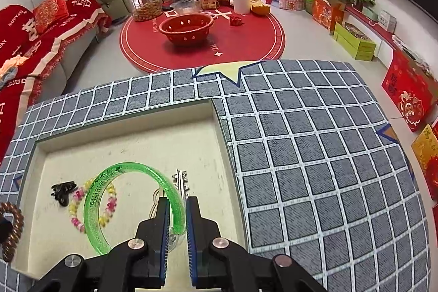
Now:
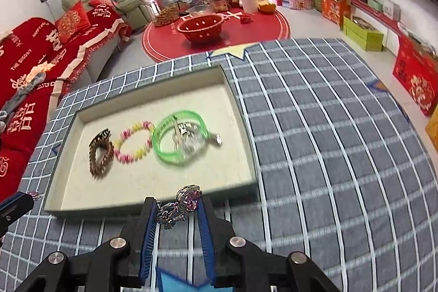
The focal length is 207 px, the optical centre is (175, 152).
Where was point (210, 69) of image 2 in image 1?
[198, 103]
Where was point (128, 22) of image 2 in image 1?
[109, 13]
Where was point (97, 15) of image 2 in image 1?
[76, 4]
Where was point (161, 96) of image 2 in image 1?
[134, 132]
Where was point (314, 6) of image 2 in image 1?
[304, 7]
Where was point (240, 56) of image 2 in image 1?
[234, 79]
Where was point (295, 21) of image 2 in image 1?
[284, 22]
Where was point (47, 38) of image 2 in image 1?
[24, 27]
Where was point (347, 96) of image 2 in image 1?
[357, 148]
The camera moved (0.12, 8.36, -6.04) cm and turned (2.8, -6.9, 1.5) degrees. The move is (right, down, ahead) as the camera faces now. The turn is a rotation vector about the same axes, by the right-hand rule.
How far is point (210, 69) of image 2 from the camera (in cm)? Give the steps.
Same point in image 1: (198, 103)
Lens distortion: too large to triangulate
Estimated depth ≈ 31.0 cm
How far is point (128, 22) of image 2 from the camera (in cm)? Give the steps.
Same point in image 1: (109, 13)
Lens distortion: too large to triangulate
Estimated depth ≈ 203.6 cm
